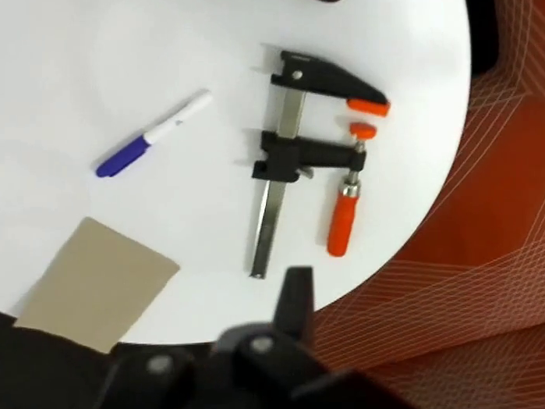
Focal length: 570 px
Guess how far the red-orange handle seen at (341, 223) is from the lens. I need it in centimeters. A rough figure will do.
Approximately 60 cm.
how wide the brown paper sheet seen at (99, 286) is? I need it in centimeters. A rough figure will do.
Approximately 11 cm.
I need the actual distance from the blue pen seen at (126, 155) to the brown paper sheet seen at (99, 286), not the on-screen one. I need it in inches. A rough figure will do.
Approximately 7 in.
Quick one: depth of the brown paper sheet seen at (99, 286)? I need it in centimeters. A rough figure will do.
Approximately 62 cm.
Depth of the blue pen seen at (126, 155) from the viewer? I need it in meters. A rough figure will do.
Approximately 0.53 m.
